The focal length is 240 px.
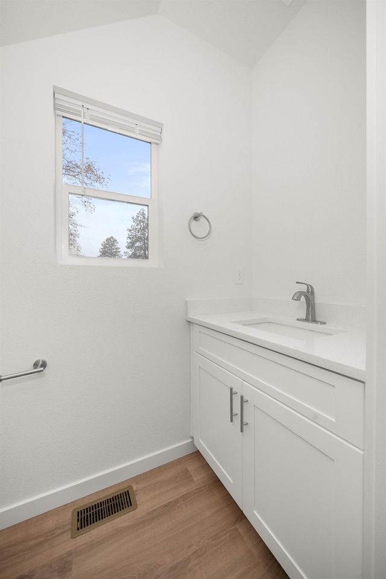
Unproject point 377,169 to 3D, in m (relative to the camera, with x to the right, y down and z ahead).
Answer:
(0.44, -0.29, 0.57)

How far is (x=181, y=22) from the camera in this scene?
4.96 feet

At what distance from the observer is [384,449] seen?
0.57 m

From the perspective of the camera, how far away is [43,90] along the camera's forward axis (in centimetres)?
117

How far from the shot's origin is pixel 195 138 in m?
1.60

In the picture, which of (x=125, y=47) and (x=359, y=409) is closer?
(x=359, y=409)

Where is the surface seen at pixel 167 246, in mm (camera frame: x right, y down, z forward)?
(-162, -272, 1505)

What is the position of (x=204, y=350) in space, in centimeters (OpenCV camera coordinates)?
(7, 36, 142)

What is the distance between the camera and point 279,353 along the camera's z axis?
862mm

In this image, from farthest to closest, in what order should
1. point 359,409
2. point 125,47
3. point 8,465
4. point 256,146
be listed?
1. point 256,146
2. point 125,47
3. point 8,465
4. point 359,409

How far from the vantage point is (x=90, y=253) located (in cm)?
139

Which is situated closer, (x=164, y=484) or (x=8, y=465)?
(x=8, y=465)

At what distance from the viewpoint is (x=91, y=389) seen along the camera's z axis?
4.35ft

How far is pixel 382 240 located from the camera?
562 mm

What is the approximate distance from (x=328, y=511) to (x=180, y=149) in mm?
1831

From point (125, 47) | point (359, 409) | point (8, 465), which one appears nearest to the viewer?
point (359, 409)

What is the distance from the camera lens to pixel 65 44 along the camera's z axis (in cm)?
122

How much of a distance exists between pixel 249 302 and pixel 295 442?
1115 millimetres

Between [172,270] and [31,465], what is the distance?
4.10 ft

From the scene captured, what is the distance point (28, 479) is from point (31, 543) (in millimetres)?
247

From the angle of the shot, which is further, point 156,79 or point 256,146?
point 256,146

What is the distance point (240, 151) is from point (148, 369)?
1681mm

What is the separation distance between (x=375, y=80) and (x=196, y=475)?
1.88m
